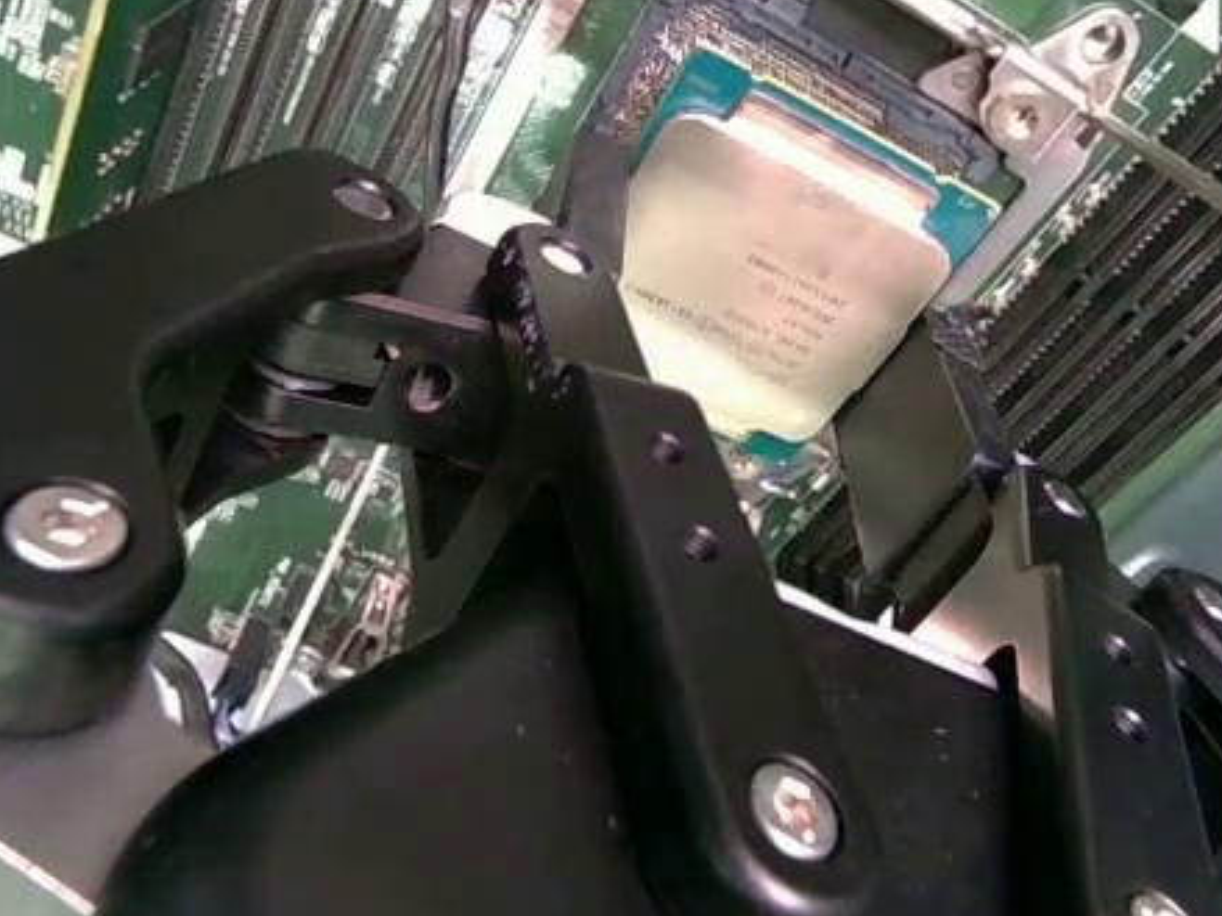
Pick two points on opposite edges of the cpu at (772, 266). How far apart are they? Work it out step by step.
Real size ~ 4.2 cm
Edges: (629, 186), (901, 339)
Size in the image = sqrt((901 - 629)**2 + (339 - 186)**2) = 312 px
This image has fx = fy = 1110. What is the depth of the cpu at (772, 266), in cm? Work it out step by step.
Depth = focal length * real size / size in the image = 1110 * 4.2 / 312 = 14.9 cm
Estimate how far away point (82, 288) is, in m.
0.077
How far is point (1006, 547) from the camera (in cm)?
11.2
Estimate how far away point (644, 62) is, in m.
0.145
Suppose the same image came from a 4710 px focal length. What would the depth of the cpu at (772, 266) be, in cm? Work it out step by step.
Depth = focal length * real size / size in the image = 4710 * 4.2 / 312 = 63.4 cm
